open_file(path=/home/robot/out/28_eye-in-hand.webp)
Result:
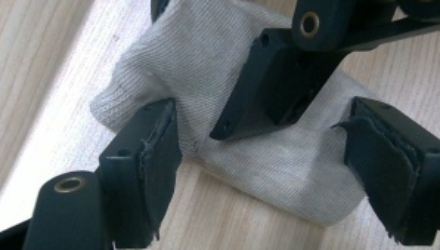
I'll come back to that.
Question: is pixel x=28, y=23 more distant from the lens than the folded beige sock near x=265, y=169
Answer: yes

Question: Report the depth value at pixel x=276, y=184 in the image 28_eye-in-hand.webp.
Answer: roughly 111 millimeters

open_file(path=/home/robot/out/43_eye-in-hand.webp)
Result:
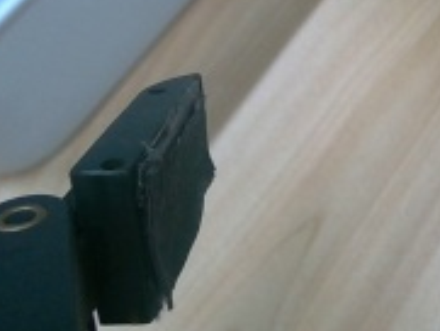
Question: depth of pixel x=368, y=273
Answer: roughly 186 millimeters

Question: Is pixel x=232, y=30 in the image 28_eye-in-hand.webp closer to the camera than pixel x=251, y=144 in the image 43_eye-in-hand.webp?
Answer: yes

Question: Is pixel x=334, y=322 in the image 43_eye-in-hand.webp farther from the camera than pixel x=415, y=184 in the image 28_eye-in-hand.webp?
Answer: yes

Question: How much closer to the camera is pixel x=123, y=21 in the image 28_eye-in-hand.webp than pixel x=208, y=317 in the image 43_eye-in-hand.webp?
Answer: 54 millimeters

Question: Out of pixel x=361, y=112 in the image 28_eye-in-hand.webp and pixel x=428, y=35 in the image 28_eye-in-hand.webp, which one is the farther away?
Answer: pixel x=428, y=35 in the image 28_eye-in-hand.webp

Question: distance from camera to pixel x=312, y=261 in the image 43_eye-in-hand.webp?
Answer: roughly 191 millimeters

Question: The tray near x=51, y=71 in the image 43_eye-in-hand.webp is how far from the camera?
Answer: roughly 176 millimeters

